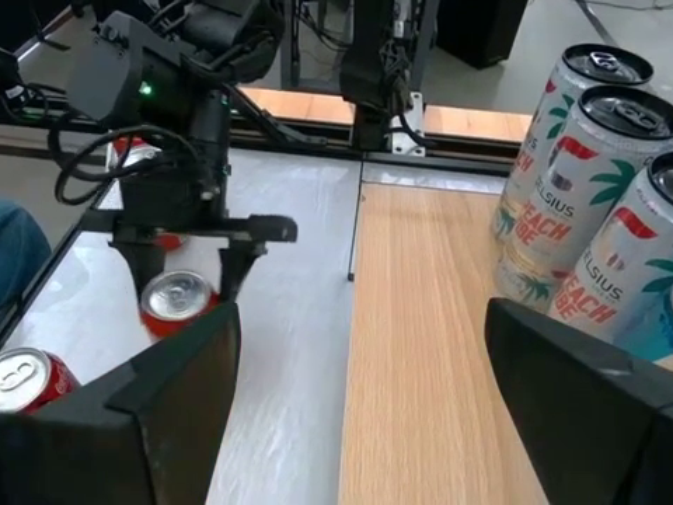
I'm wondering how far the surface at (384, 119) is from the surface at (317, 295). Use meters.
0.291 meters.
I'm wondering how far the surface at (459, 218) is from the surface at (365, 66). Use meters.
0.287 meters.
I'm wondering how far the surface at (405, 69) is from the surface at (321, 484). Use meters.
0.526 meters.
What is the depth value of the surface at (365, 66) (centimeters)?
59.7 centimeters.
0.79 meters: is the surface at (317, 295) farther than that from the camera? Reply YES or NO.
NO.
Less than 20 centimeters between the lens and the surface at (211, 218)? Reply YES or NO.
NO.
